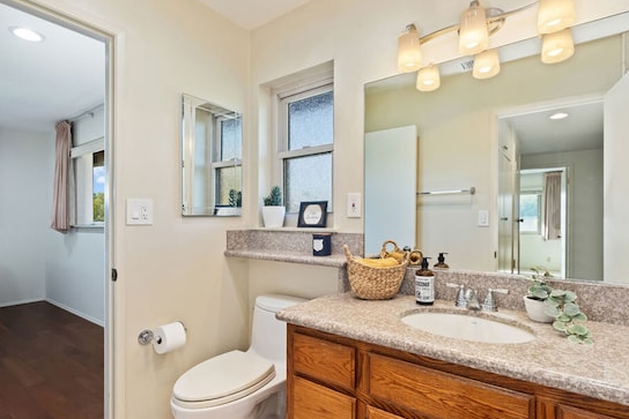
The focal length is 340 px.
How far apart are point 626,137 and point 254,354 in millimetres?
1893

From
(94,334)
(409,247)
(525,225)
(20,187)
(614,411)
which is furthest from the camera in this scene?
(20,187)

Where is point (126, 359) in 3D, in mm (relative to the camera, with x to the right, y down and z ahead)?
(-886, 710, 1616)

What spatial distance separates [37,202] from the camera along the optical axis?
4.84m

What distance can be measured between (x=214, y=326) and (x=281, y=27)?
6.05 ft

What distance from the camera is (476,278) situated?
137 cm

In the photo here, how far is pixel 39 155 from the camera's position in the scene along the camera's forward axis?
4855 mm

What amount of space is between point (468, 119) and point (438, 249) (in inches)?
23.1

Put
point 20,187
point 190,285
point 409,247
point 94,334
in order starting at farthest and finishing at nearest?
1. point 20,187
2. point 94,334
3. point 190,285
4. point 409,247

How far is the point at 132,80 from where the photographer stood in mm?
1655

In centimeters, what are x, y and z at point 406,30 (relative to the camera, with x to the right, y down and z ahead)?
(42, -82, 155)

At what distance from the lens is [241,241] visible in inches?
84.1

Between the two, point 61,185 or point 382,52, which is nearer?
point 382,52

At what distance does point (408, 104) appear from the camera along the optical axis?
63.3 inches

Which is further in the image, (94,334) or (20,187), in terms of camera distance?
(20,187)

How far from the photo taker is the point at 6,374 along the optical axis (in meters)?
2.63

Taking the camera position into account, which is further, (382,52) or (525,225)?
(382,52)

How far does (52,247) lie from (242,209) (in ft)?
13.4

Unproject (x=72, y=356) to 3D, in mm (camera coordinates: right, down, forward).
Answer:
(-2121, 1288, 3013)

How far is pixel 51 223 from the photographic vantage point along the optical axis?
442 centimetres

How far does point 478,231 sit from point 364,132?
72 centimetres

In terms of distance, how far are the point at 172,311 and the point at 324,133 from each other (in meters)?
1.31

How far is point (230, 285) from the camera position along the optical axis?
2114 mm
